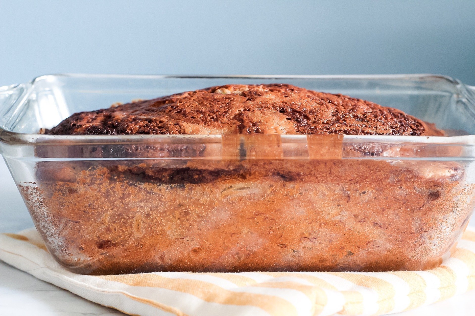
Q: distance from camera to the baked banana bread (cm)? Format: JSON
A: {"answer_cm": 31.9}
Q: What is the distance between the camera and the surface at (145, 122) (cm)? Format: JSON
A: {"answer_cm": 34.2}
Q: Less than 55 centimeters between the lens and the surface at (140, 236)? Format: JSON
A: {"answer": true}
